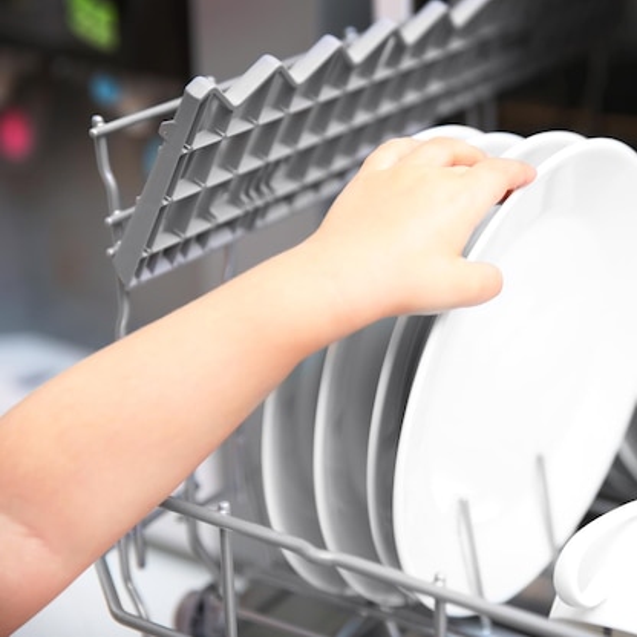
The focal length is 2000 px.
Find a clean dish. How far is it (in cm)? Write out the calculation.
Pixel: (532, 377)
Opposite edges: (431, 602), (619, 143)
Size in the image = sqrt((619 - 431)^2 + (602 - 143)^2) = 496 px
Actual size: about 24.5 cm
Depth = focal length * actual size / size in the image = 2000 * 24.5 / 496 = 98.8 cm
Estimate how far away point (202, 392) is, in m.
0.808
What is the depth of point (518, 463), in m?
0.998
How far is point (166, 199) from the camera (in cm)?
87.8
